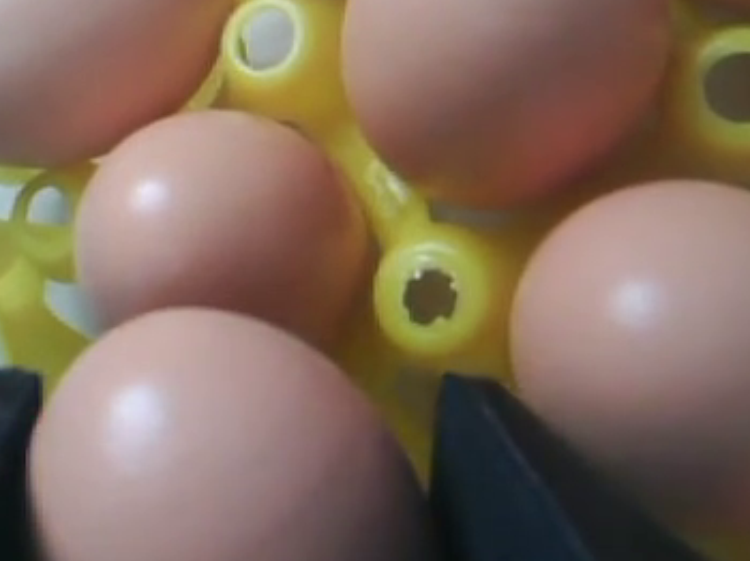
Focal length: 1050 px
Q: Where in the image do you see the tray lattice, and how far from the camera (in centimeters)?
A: [436, 294], 15cm
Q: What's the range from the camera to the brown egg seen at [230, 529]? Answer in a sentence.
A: From the lens, the brown egg seen at [230, 529] is about 9cm away.
